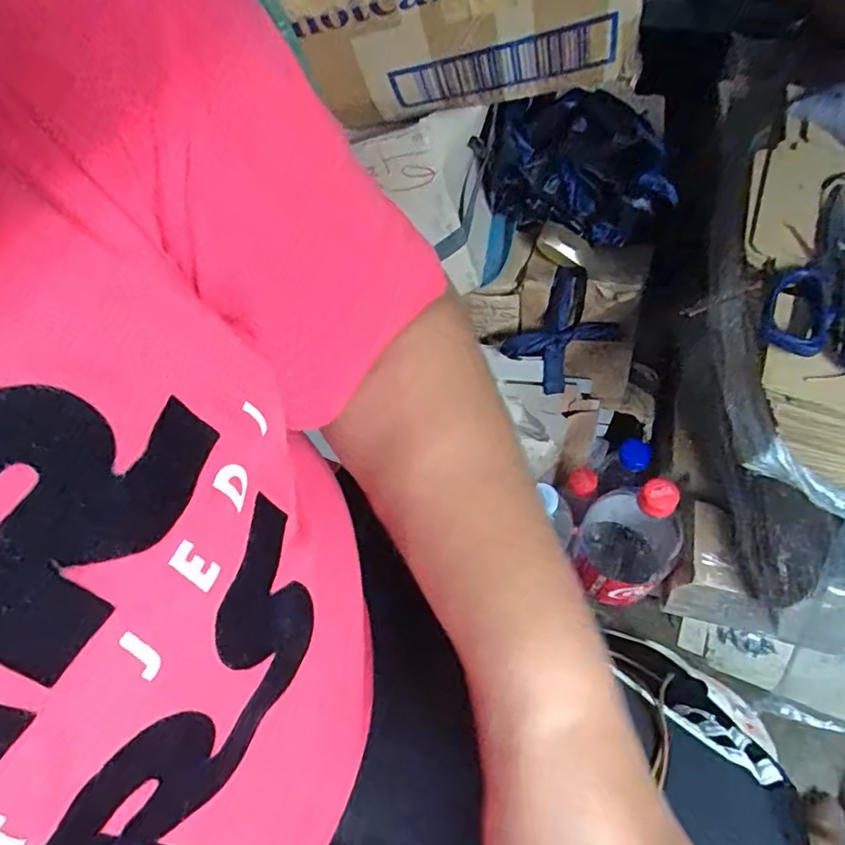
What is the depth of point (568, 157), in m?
0.49
